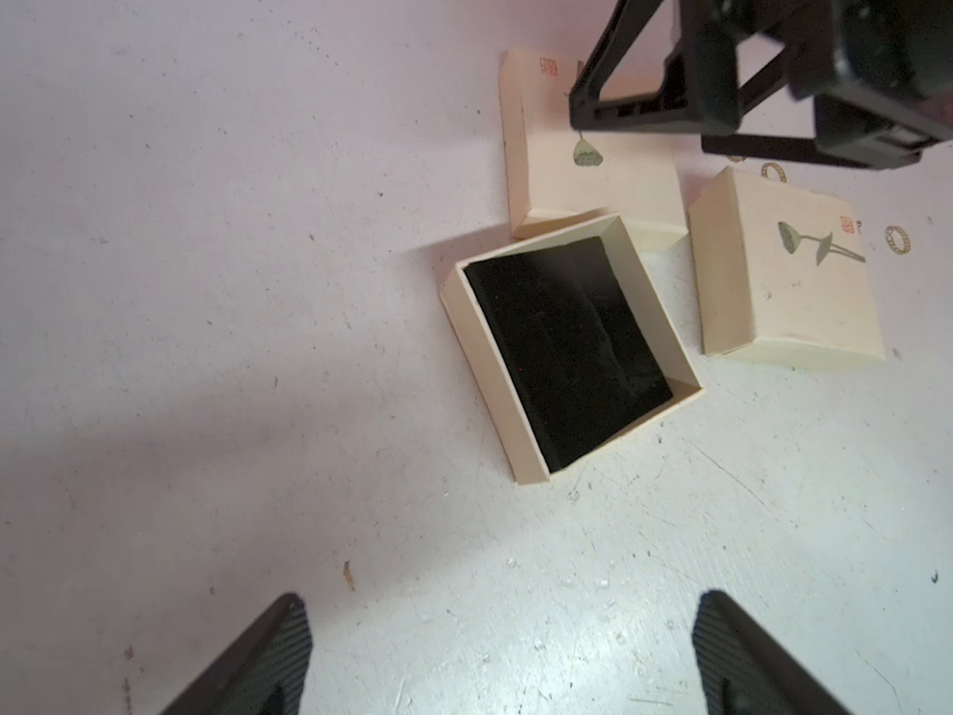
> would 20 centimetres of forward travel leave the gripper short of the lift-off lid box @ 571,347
nope
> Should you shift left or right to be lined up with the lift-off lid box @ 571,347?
Right, no doubt.
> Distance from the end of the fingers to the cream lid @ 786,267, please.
Close to 21.8 centimetres.
